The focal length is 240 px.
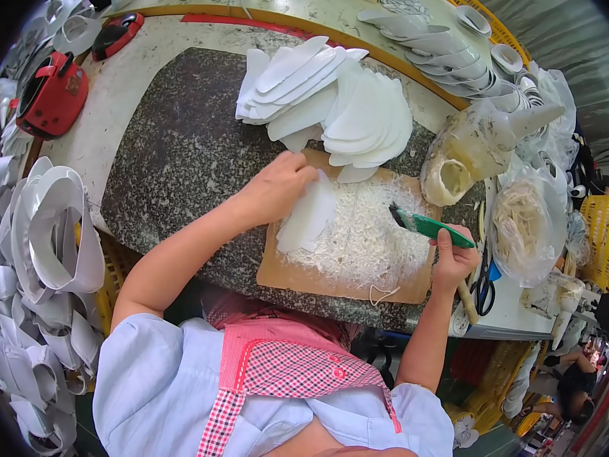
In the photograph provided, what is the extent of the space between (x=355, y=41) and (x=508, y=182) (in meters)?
0.454

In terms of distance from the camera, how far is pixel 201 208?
1.071 feet

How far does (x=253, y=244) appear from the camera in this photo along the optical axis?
34.1 cm

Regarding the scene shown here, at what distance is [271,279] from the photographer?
34.0 centimetres

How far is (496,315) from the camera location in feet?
1.431

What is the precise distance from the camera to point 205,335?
9.13 inches

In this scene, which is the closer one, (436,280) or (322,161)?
(436,280)

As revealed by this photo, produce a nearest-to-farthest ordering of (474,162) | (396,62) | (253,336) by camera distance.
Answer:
1. (253,336)
2. (474,162)
3. (396,62)

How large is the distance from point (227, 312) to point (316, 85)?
1.334ft

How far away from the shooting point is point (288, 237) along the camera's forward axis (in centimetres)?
33.7

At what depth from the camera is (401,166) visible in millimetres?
368

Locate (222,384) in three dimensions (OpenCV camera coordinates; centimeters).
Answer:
(-7.9, 14.4, 17.3)

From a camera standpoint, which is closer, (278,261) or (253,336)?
(253,336)

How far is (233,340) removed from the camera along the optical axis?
233 millimetres

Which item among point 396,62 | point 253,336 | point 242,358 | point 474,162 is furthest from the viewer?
point 396,62

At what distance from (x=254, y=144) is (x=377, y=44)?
0.334 m

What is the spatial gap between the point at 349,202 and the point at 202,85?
317 mm

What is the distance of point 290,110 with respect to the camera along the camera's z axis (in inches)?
11.69

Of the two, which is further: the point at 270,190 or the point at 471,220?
the point at 471,220

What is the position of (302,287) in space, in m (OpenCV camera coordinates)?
(-0.004, 0.088, 0.346)

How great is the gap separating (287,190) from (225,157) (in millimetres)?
133

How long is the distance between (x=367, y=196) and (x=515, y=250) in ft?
1.209

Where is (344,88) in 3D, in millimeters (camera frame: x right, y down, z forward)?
(53, -200, 287)
